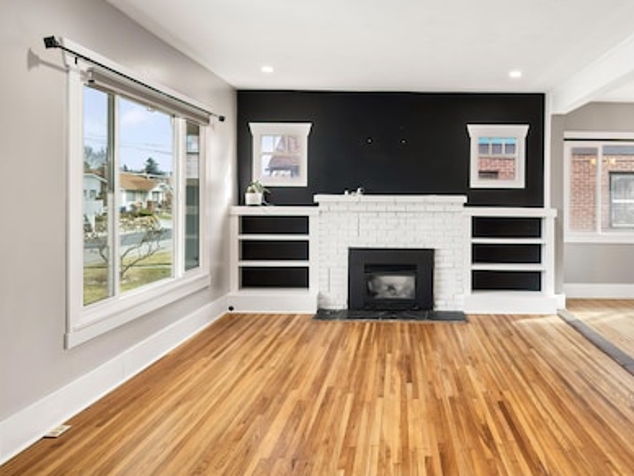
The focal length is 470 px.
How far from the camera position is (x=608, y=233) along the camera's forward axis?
5.98 m

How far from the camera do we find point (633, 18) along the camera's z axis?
2921 mm

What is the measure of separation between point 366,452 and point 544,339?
2.67 m

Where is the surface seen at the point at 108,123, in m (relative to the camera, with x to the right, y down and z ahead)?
(-1.47, -0.85, 3.63)

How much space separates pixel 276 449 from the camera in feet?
8.76

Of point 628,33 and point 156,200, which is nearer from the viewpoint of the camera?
point 628,33

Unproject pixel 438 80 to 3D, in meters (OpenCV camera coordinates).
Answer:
(1.41, -1.81, 5.08)

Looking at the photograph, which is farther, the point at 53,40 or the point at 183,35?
the point at 183,35

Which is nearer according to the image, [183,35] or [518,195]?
[183,35]

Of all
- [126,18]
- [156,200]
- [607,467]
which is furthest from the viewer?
[156,200]

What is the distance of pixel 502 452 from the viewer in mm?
2440

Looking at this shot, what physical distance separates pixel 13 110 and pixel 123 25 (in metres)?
1.25

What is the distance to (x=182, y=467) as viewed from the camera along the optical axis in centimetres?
258

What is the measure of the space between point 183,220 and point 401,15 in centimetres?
286

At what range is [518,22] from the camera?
3168 mm

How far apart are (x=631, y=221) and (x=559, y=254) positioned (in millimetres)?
1691

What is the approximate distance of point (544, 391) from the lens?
3169mm

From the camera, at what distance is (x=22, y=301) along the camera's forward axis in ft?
9.38

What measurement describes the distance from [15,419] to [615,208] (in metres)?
6.80

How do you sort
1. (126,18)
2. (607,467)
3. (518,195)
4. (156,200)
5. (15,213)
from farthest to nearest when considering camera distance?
1. (518,195)
2. (156,200)
3. (126,18)
4. (15,213)
5. (607,467)

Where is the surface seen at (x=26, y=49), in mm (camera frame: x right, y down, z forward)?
(-1546, -1041, 2780)

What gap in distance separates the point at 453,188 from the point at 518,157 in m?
0.93

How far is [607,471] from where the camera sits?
7.22 ft
